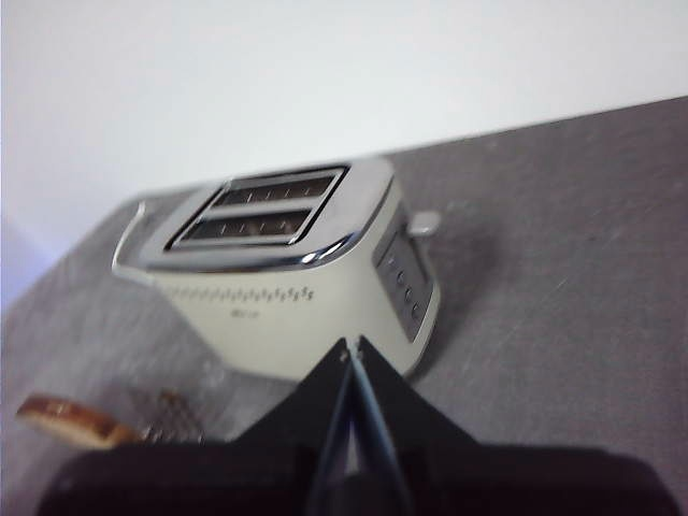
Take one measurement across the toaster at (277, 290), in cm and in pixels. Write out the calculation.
Physical size ≈ 20.6 cm
Edge pixels: (271, 173), (282, 377)
Size in the image = sqrt((282 - 271)^2 + (377 - 173)^2) = 204 px
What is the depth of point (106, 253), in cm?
94.8
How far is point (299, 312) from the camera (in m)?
0.395
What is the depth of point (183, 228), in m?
0.475
